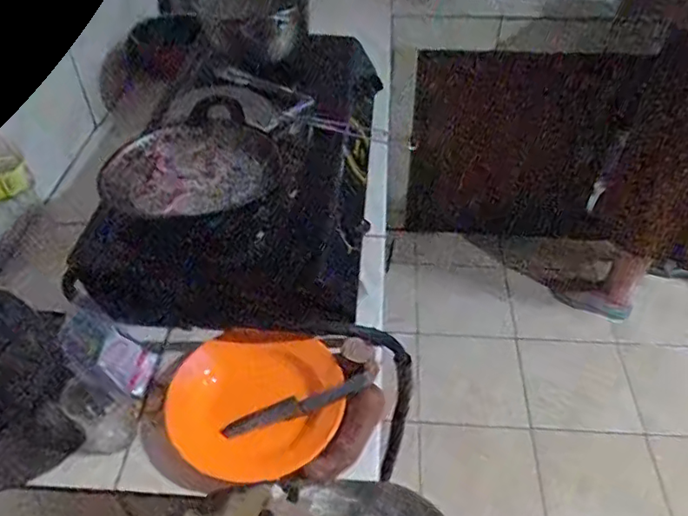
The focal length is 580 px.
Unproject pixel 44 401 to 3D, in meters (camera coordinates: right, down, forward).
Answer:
(-0.338, 0.163, 0.659)

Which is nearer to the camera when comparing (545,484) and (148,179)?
(148,179)

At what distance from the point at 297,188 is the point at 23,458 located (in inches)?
18.77

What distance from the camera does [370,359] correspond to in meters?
0.75

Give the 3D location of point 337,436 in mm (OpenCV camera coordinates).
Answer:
(-8, 209, 682)

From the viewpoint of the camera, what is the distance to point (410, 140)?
188.4 centimetres

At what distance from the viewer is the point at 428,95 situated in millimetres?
1742

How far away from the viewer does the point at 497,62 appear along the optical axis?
1.57 m

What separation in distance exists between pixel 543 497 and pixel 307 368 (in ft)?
3.34

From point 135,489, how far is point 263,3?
2.722 ft

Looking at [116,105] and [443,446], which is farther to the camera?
[443,446]

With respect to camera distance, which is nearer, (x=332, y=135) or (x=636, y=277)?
(x=332, y=135)

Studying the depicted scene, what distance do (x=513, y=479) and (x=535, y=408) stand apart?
0.32 metres

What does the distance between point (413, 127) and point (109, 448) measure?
144.0 centimetres

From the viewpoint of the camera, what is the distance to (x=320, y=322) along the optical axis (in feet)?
2.58

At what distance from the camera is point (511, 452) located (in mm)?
1519

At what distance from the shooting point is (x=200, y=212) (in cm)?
75.7

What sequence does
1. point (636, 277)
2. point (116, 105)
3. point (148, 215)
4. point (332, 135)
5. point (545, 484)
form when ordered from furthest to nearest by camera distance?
point (636, 277)
point (545, 484)
point (116, 105)
point (332, 135)
point (148, 215)

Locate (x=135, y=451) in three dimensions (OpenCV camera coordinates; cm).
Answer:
(-24.7, 22.9, 69.1)

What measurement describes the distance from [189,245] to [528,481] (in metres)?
1.15

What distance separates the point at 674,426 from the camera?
5.433 ft

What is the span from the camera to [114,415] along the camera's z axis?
0.70 m

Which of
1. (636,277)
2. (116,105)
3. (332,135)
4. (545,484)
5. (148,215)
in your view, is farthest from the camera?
(636,277)
